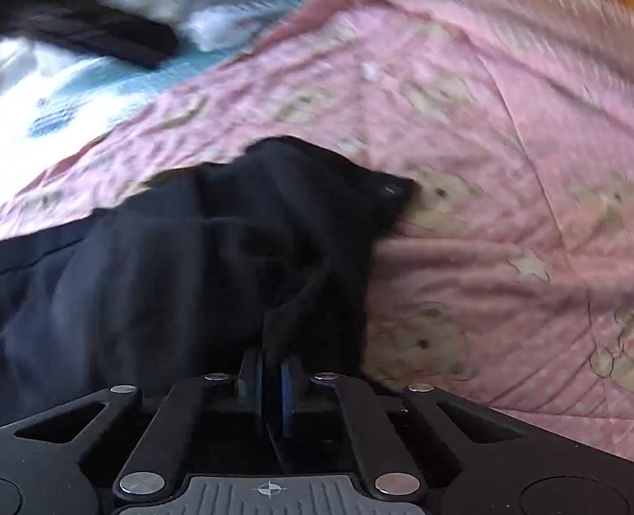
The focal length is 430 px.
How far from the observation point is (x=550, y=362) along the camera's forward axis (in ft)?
0.682

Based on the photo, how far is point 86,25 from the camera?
0.153 meters

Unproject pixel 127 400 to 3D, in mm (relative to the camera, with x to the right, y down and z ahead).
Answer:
(-38, 29, 79)

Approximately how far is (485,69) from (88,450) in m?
0.403

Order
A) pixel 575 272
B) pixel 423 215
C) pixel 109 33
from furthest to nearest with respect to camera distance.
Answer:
pixel 423 215 > pixel 575 272 > pixel 109 33

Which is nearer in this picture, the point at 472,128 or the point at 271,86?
the point at 472,128

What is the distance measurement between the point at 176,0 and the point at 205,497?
695 mm

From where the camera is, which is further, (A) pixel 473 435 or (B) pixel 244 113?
(B) pixel 244 113

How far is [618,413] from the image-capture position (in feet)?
0.588

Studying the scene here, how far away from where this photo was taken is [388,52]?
40.8cm

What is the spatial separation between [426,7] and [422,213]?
290mm

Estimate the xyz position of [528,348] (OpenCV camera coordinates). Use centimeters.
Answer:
(11.8, 5.0, 21.6)

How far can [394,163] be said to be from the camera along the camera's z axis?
31.7cm

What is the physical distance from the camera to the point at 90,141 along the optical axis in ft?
1.523

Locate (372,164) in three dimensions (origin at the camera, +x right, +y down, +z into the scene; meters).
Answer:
(0.043, -0.070, 0.322)

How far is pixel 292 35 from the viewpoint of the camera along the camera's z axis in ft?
1.559

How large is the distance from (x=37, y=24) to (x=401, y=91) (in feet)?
0.999

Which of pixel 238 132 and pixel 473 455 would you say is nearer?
pixel 473 455

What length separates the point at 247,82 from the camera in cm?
43.4

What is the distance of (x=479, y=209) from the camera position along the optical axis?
0.275 m

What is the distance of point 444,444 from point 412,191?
0.244 metres

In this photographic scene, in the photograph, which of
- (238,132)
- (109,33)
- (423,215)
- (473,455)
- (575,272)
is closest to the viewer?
(473,455)

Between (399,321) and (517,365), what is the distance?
0.241ft
